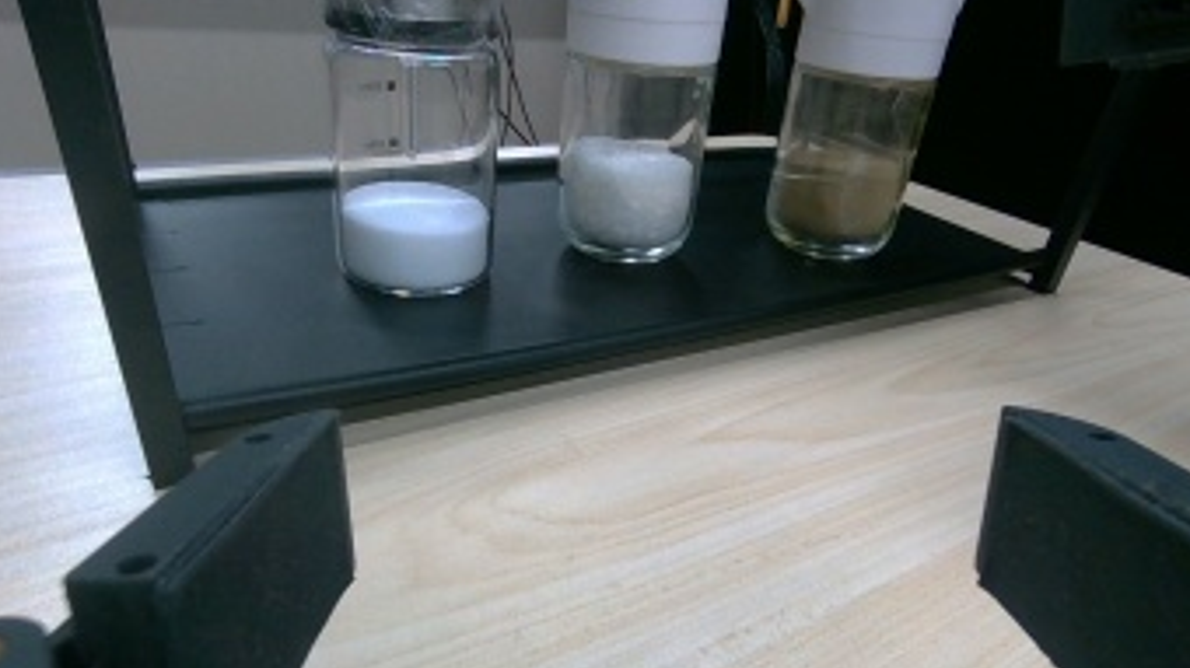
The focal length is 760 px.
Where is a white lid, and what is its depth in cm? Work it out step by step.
Location: (876, 12)
Edge pixels: (803, 24), (950, 24)
Size in pixels = 950 - 803 = 147 px
Real size ≈ 5.6 cm
Depth = focal length × real size / size in pixels = 760 × 5.6 / 147 = 29.0 cm
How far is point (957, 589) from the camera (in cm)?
18.8
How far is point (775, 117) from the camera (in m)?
1.420
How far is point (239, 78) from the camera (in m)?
1.425
